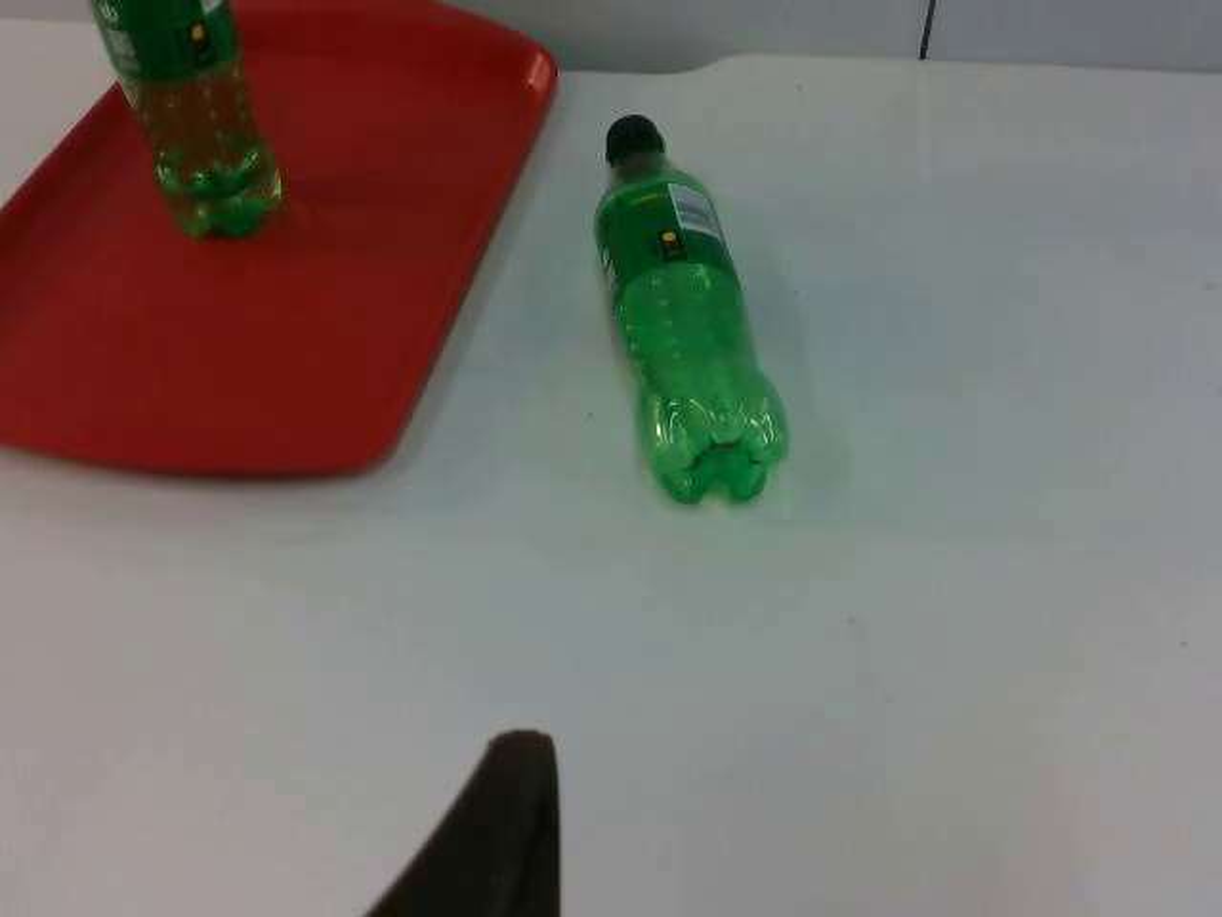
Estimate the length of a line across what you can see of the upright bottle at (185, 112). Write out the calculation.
Actual size ≈ 5.2 cm
Endpoints: (142, 125), (249, 95)
Size in pixels = sqrt((249 - 142)^2 + (125 - 95)^2) = 111 px
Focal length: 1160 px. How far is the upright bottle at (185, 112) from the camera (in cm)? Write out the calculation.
Distance = focal length * actual size / size in pixels = 1160 * 5.2 / 111 = 54.3 cm
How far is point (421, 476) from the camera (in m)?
0.511
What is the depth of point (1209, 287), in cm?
57.2
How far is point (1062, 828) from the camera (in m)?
0.401
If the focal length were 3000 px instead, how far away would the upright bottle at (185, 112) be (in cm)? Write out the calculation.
Distance = focal length * actual size / size in pixels = 3000 * 5.2 / 111 = 140.5 cm
